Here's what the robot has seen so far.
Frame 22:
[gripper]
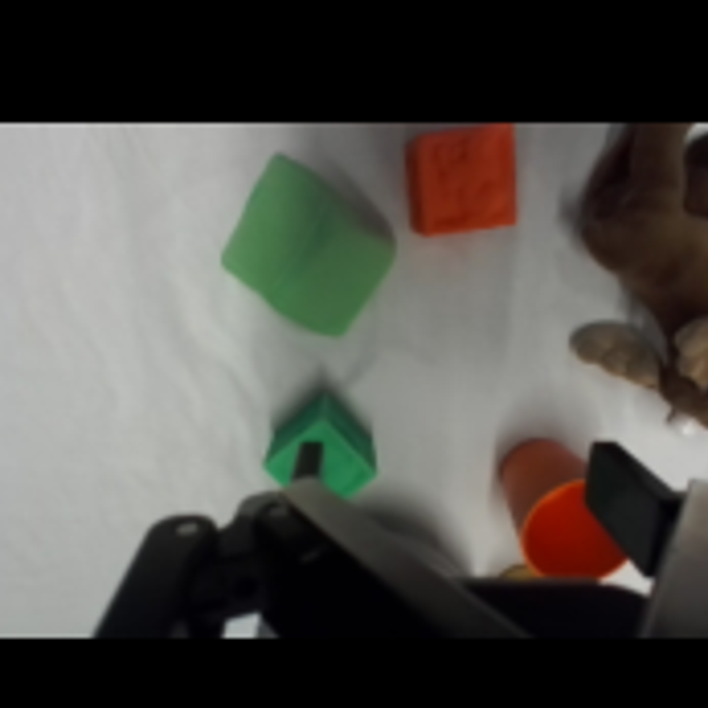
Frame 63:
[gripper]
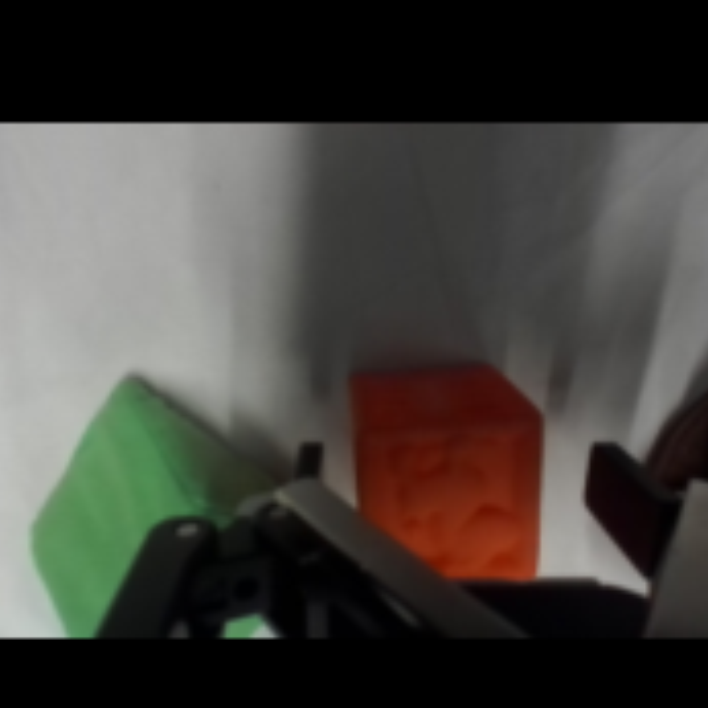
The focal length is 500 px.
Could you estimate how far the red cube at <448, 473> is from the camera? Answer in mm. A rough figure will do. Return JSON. {"result_mm": 144}
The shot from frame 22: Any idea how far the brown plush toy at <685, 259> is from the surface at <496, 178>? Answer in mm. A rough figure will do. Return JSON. {"result_mm": 122}
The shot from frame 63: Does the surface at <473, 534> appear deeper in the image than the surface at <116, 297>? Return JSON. {"result": false}
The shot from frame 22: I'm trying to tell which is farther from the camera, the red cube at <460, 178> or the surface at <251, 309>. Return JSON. {"result": "surface at <251, 309>"}
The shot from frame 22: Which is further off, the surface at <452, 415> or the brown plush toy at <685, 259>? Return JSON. {"result": "surface at <452, 415>"}
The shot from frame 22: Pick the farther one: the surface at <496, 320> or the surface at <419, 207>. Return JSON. {"result": "surface at <496, 320>"}
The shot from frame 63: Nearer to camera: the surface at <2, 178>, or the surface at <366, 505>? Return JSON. {"result": "surface at <366, 505>"}
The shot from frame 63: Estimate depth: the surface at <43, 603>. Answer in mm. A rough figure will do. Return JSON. {"result_mm": 206}
